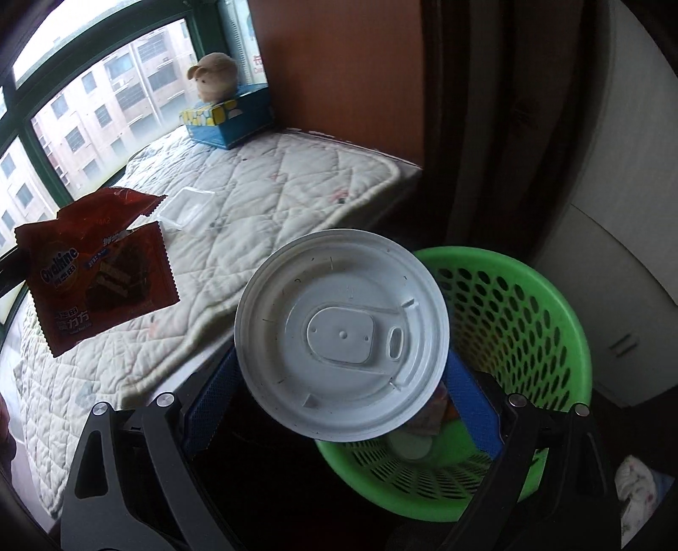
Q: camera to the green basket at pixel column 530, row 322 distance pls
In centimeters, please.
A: 23.9 centimeters
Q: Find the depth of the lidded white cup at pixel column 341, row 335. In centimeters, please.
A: 11.6 centimeters
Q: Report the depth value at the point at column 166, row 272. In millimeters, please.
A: 153 millimeters
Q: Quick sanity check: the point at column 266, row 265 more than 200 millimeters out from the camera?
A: no
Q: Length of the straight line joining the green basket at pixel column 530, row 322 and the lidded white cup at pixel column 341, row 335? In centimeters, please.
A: 25.1 centimeters
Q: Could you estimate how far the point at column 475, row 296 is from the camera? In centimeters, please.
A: 29.5 centimeters
